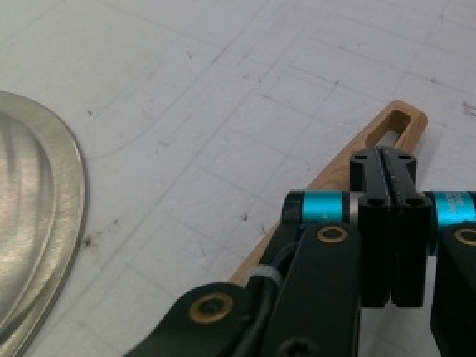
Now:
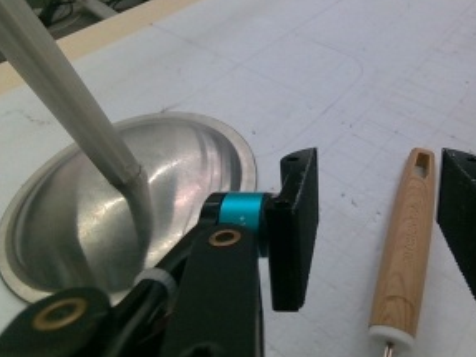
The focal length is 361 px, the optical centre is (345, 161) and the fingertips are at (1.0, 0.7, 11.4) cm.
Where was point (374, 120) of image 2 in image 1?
[299, 65]
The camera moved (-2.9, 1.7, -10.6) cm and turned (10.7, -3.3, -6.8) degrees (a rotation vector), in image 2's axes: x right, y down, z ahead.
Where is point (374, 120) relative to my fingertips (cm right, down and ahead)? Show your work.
Same point in image 1: (299, 65)
Lens distortion: small
With the camera's turn undone = (299, 65) rotated by (-10.7, 3.3, 6.8) degrees = (328, 131)
Disparity in x = 328 - 374 = -46 px
Pixels from centre = 328 - 345 = -17 px
Depth = (focal length * move right - pixels from centre * move ahead) / disparity = (361 * (-2.9) - (-17) * (-10.6)) / (-46) = (-1046.9 - 180.2) / (-46) = -1227.1 / (-46) = 26.7 cm
Right of the camera = (x - centre x) * depth / focal length = (374 - 345) * 26.7 / 361 = 2.1 cm
Down from the camera = (y - centre y) * depth / focal length = (120 - 161) * 26.7 / 361 = -3.0 cm
Offset = (right, down, depth) - fingertips = (2.1, -3.0, 26.7) - (1.0, 0.7, 11.4) = (1.1, -3.7, 15.3) cm
Would closing now pinch that exact spot? no
